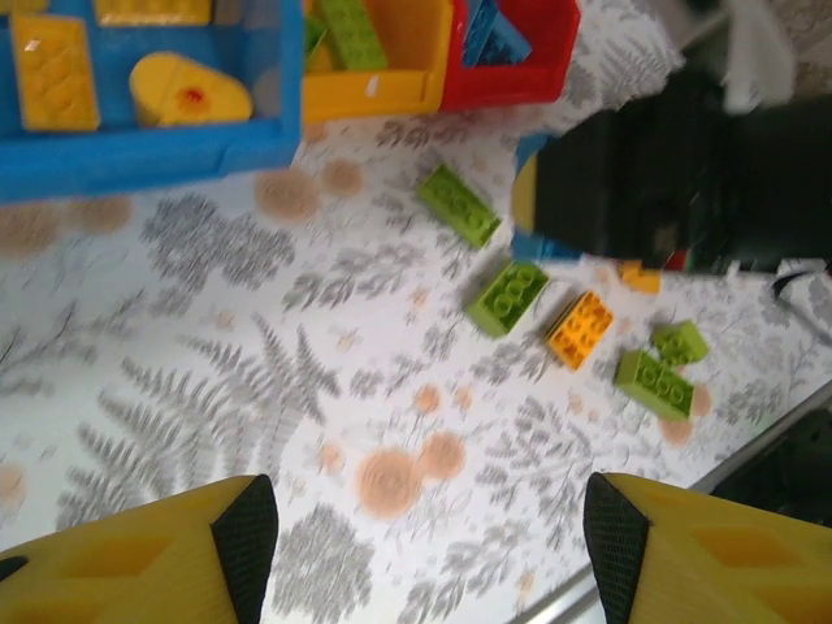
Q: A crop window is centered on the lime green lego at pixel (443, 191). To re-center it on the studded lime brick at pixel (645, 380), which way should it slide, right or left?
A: right
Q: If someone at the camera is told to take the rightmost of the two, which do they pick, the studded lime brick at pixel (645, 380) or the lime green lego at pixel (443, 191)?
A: the studded lime brick
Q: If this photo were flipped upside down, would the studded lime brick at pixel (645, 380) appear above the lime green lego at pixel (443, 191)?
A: yes
